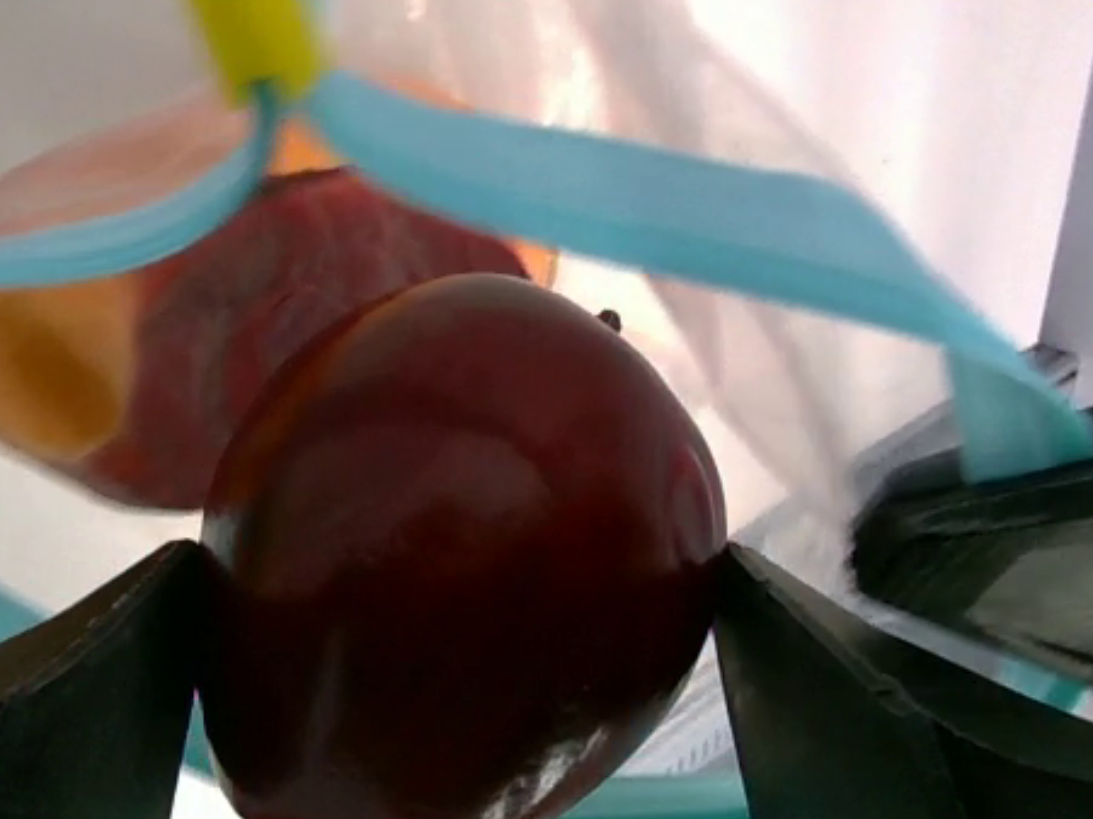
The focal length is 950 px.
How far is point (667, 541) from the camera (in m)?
0.117
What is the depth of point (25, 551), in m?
0.288
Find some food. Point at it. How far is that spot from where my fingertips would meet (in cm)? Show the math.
Where the fingertips would meet: at (466, 560), depth ≈ 14.9 cm
Food: at (466, 531), depth ≈ 10.5 cm
Ahead = object depth − fingertip depth = 10.5 − 14.9 = -4.4 cm
Right of the fingertips ≈ 0.1 cm
Down from the fingertips ≈ -0.9 cm
Total distance = √(ahead² + right² + down²) = √((-4.4)² + 0.1² + (-0.9)²) = 4.5 cm
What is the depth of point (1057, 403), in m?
0.092
